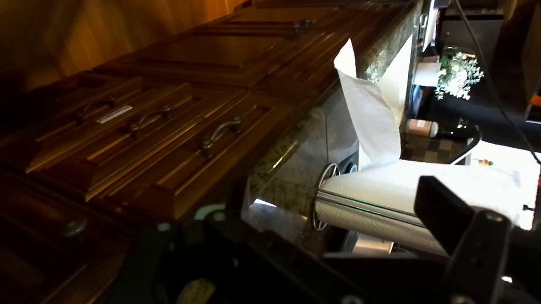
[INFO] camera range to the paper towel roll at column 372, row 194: 49.0 cm
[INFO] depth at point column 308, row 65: 71.0 cm
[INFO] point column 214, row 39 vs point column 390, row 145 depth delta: 52.5 cm
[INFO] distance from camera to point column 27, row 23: 82.8 cm
